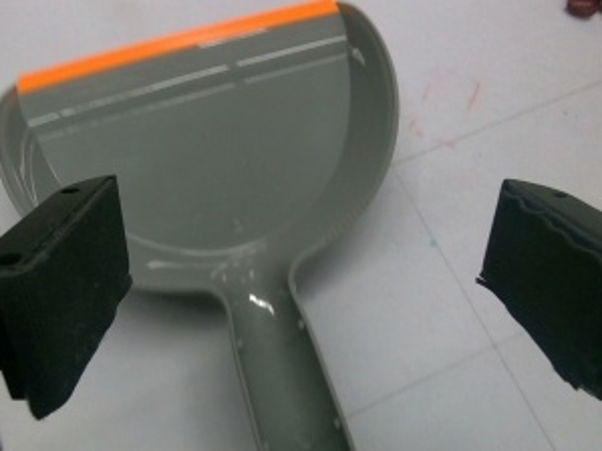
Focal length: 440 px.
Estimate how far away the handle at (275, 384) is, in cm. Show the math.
Actual span ≈ 2.7 cm
Edge pixels: (246, 393), (324, 371)
Apparent span = sqrt((324 - 246)^2 + (393 - 371)^2) = 81 px
Distance from the camera = focal length * actual span / apparent span = 440 * 2.7 / 81 = 14.7 cm
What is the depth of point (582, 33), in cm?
22.9
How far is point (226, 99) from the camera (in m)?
0.22
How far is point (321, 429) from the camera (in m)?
0.14
